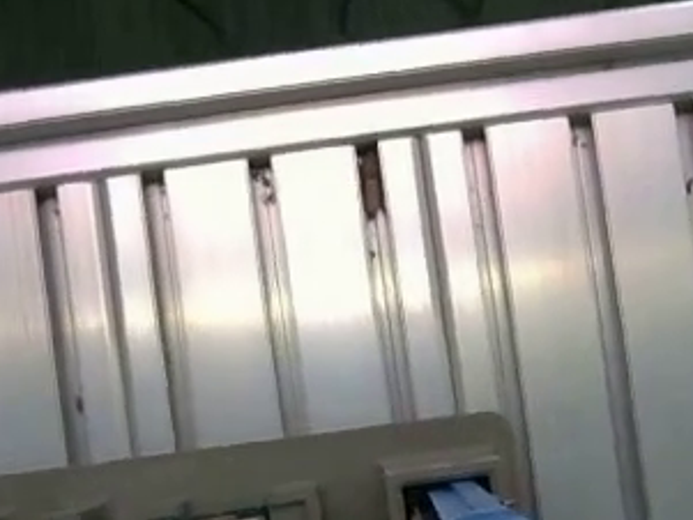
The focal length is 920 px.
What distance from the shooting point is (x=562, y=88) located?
0.346m

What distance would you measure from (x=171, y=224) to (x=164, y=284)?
0.022 m

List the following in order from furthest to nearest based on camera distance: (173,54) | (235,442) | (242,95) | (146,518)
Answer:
(173,54)
(242,95)
(235,442)
(146,518)

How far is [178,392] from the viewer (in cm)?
33.8

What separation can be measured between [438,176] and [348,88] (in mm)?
48

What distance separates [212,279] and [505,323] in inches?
4.29

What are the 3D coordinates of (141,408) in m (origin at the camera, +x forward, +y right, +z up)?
(0.334, -0.075, -0.055)

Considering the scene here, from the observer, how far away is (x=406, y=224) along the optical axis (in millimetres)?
340

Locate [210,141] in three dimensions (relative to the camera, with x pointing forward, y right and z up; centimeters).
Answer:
(34.8, -5.0, 4.3)

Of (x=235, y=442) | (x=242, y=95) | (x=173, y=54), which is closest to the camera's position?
(x=235, y=442)

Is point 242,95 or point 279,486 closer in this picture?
point 279,486

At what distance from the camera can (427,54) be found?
350 millimetres

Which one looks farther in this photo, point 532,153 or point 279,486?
point 532,153

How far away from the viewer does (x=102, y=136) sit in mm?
361

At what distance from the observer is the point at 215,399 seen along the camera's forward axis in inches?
13.12

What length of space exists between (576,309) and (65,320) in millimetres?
190

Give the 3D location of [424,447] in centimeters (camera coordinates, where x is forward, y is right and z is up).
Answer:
(31.8, 2.8, -6.7)

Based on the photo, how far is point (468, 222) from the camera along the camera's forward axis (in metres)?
0.340

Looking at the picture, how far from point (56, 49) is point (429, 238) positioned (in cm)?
100.4

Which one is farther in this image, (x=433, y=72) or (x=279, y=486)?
(x=433, y=72)

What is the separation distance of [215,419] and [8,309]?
3.42 inches

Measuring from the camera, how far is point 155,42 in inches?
48.05

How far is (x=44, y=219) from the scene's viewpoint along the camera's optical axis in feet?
1.161
